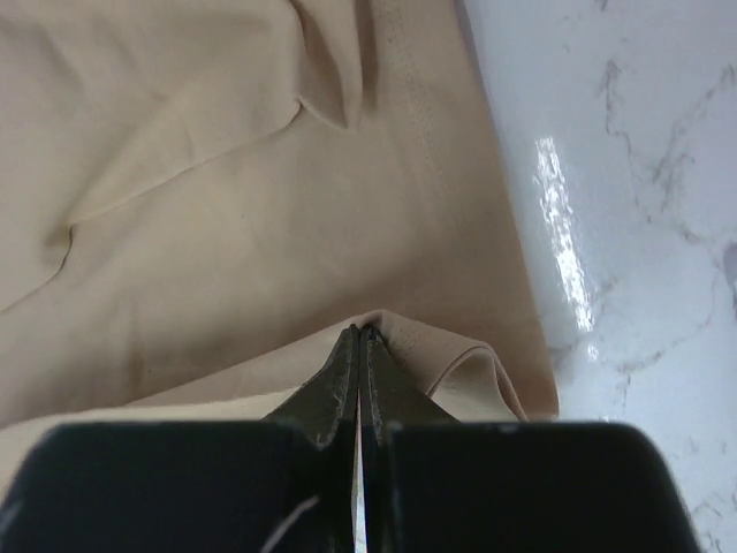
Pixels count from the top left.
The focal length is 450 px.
The spot at [183, 20] lies at roughly 0.15 metres from the camera.
In the comparison between the spot at [499, 335] and the spot at [394, 373], the closer to the camera is the spot at [394, 373].
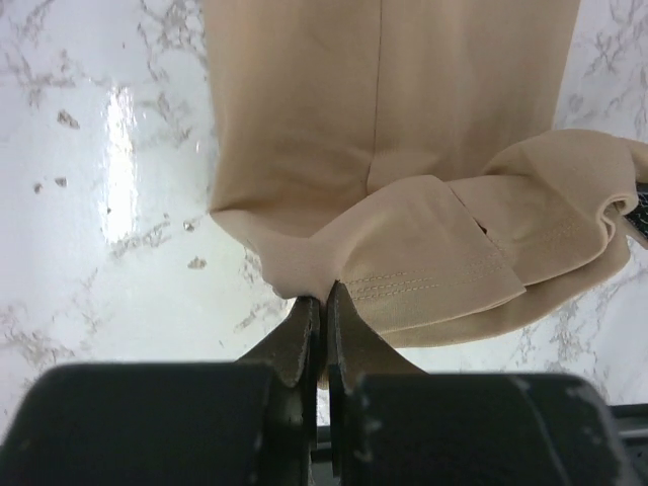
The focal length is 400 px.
The spot at [502, 343] lies at roughly 0.35 metres from the camera.
In the comparison between the spot at [350, 326] and the spot at [79, 268], the closer to the camera is the spot at [350, 326].
